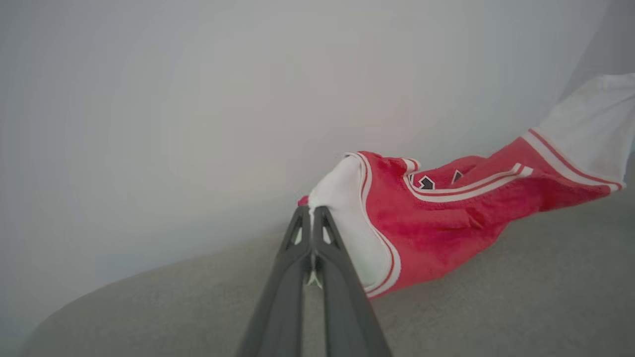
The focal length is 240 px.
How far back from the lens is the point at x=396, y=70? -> 33.0 cm
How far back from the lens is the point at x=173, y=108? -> 28.8 cm
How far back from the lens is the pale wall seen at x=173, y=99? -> 28.2 cm
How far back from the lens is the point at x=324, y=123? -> 35.1 cm
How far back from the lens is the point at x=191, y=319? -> 22.8 cm
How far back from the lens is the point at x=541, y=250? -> 24.8 cm
